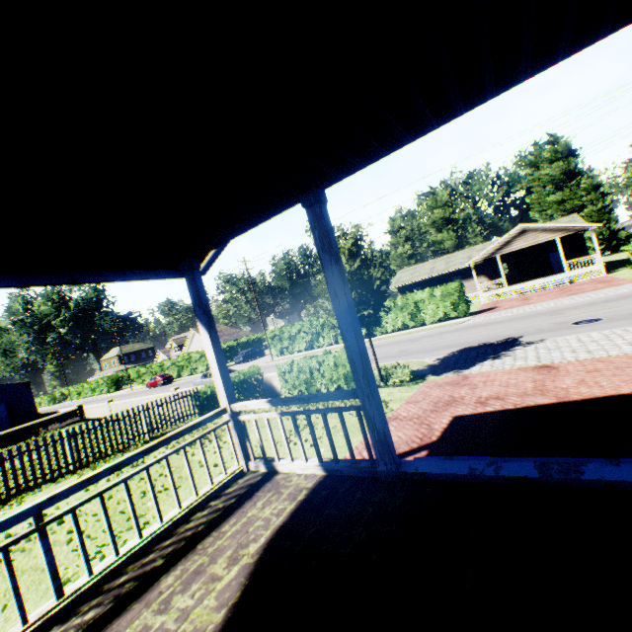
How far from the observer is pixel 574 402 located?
21.6 feet

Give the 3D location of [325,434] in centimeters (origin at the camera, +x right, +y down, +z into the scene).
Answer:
(24, 303, 805)

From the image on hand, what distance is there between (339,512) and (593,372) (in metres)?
8.58

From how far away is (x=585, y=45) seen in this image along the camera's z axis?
2.41m

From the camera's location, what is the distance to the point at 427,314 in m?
27.7

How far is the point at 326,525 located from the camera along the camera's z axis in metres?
3.20

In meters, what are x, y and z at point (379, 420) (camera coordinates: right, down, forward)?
(0.74, 1.21, 3.66)

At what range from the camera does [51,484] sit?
8.48 metres

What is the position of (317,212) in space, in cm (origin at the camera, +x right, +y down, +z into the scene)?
(2, -120, 368)

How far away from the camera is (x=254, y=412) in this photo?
1228 centimetres

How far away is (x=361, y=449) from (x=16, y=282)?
6259 mm

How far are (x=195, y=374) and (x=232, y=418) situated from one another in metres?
44.8

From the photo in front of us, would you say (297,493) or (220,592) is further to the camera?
(297,493)

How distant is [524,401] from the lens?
732 cm

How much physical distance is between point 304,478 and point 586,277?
37.5 m

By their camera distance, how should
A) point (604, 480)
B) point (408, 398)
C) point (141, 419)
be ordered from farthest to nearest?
point (141, 419) > point (408, 398) > point (604, 480)

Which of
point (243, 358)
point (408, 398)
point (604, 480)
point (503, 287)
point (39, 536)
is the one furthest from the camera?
point (243, 358)

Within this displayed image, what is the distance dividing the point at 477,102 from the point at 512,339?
1456cm

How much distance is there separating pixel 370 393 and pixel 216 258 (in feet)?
12.0

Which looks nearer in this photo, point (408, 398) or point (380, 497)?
point (380, 497)

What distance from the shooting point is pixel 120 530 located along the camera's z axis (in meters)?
5.61

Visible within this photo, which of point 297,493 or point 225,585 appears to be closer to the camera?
point 225,585

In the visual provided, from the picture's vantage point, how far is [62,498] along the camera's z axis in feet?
10.5
